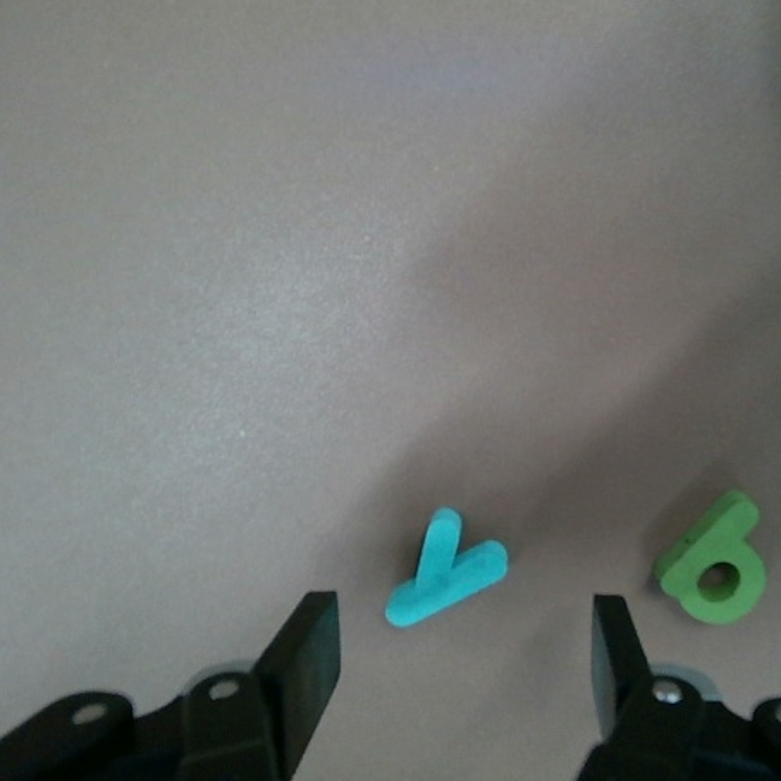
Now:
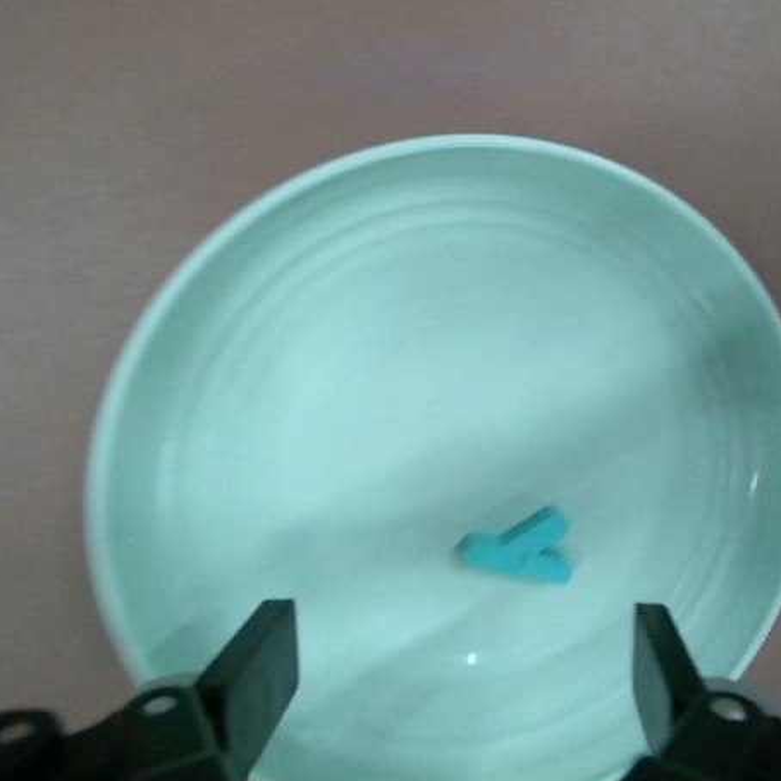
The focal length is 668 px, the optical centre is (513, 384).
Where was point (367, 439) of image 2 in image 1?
out of view
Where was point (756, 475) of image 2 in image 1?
out of view
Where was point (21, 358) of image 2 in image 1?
out of view
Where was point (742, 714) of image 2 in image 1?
on the gripper
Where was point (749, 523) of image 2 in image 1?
out of view
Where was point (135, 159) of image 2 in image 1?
out of view
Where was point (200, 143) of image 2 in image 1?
out of view
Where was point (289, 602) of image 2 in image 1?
on the gripper
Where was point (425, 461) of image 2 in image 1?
out of view
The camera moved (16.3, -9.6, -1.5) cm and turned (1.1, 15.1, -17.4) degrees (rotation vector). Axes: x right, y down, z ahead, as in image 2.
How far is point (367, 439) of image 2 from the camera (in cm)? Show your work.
In image 1: out of view, so can't triangulate
Estimated depth: about 19.4 cm
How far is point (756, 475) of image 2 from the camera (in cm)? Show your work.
In image 1: out of view, so can't triangulate
Estimated depth: about 20.9 cm
